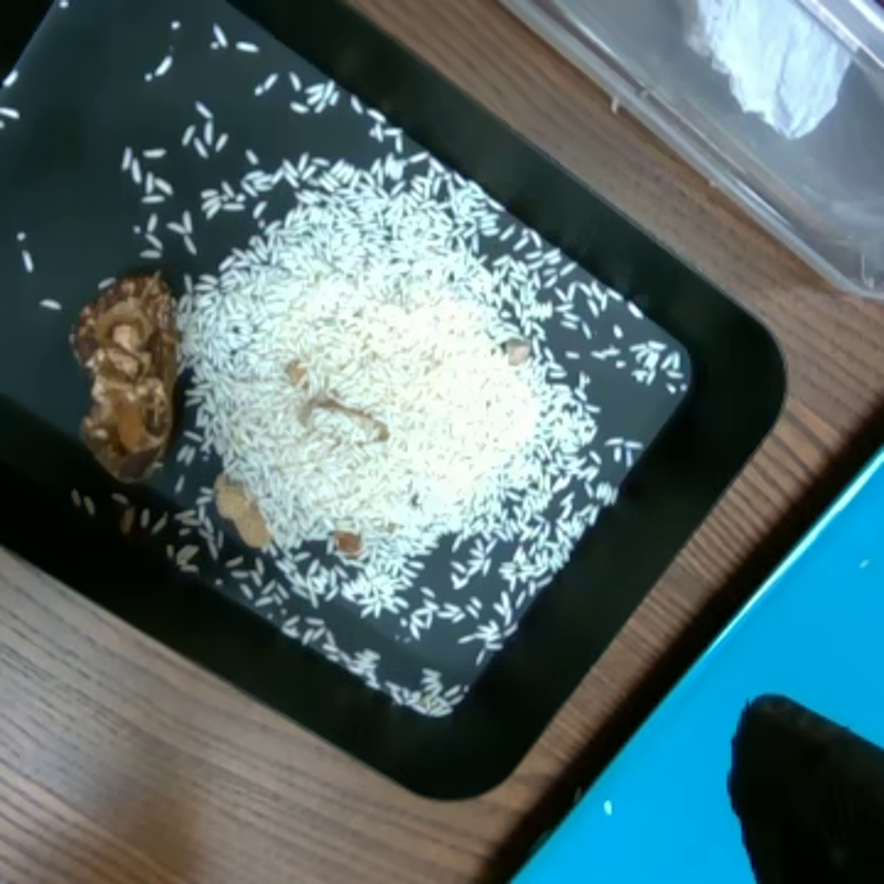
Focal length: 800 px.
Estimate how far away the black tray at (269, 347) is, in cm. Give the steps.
Real span ≈ 19.6 cm
Opposite edges: (110, 608), (437, 74)
Span in the image = √((437 - 110)² + (608 - 74)²) = 626 px
Depth = focal length × real span / span in the image = 800 × 19.6 / 626 = 25.0 cm
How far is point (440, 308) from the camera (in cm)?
27.0
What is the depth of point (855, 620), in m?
0.301
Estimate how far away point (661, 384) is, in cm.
28.1
